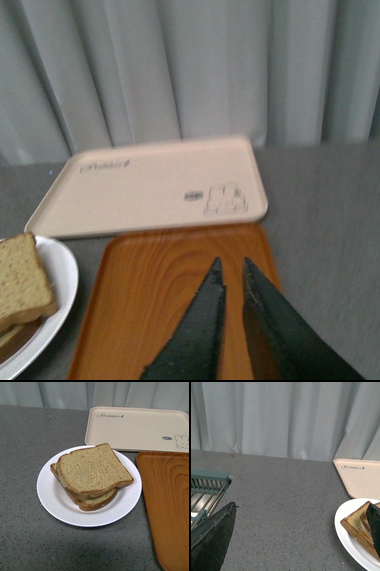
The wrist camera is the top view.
the plate at column 63, row 281 lateral side: Left
Aim at the plate at column 63, row 281 image vertical direction: Down
